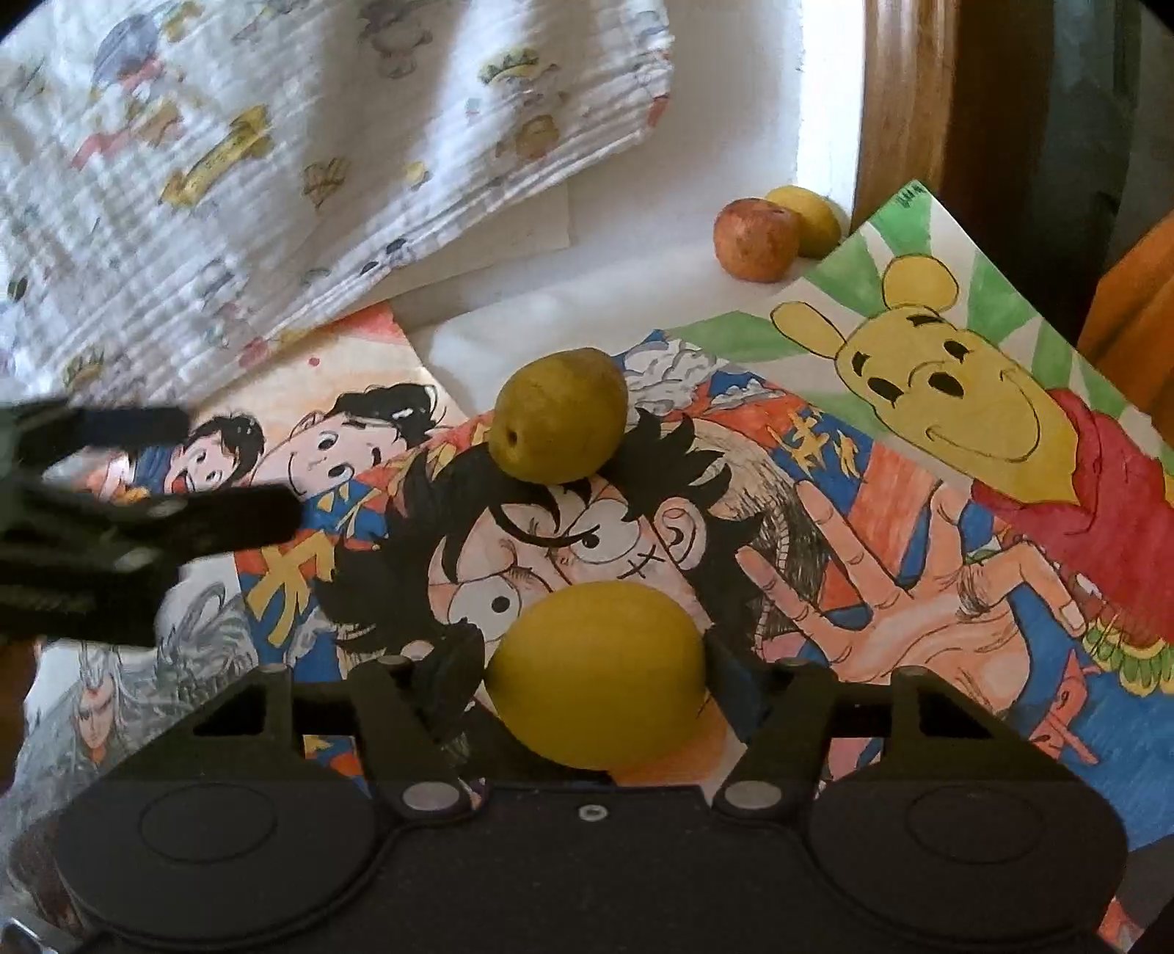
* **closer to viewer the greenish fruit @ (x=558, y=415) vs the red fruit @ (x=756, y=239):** The greenish fruit.
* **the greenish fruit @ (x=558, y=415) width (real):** 0.058 meters.
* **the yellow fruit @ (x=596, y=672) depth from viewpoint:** 0.123 meters.
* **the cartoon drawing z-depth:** 0.202 meters.
